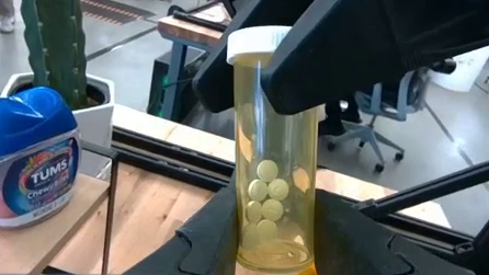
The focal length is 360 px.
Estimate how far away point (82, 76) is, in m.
0.468
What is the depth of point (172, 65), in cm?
163.7
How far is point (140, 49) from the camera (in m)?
3.554
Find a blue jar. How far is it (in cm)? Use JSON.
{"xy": [23, 159], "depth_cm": 22.7}
